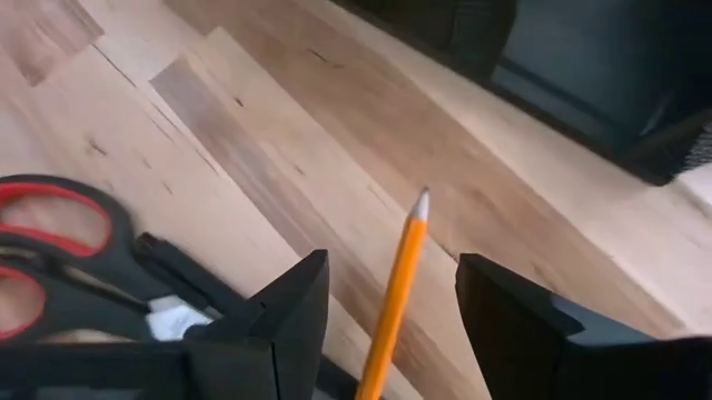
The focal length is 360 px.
Need depth of the pencil at (399, 290) from the camera. Measure in mm.
Answer: 129 mm
need to line up on the pencil at (399, 290), how much each way
Measure in mm.
Answer: right by 3 mm, down by 19 mm
